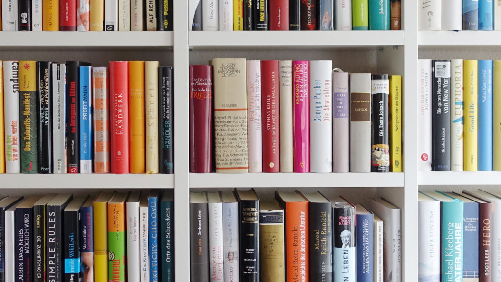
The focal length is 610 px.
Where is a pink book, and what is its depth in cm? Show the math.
Position in the image: (301, 115)
Edges: (300, 60), (302, 172)
Apparent size = sqrt((302 - 300)^2 + (172 - 60)^2) = 112 px
Actual size ≈ 21.1 cm
Depth = focal length * actual size / apparent size = 610 * 21.1 / 112 = 114.9 cm
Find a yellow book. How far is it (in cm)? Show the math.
Position in the image: (470, 115)
Edges: (470, 59), (470, 170)
Apparent size = 170 - 59 = 111 px
Actual size ≈ 21.0 cm
Depth = focal length * actual size / apparent size = 610 * 21.0 / 111 = 115.4 cm
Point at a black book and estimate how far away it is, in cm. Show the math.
Position in the image: (44, 119)
Edges: (43, 61), (45, 174)
Apparent size = sqrt((45 - 43)^2 + (174 - 61)^2) = 113 px
Actual size ≈ 21.4 cm
Depth = focal length * actual size / apparent size = 610 * 21.4 / 113 = 115.5 cm
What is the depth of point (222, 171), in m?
1.162
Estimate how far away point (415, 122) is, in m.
1.152
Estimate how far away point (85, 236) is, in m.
1.186
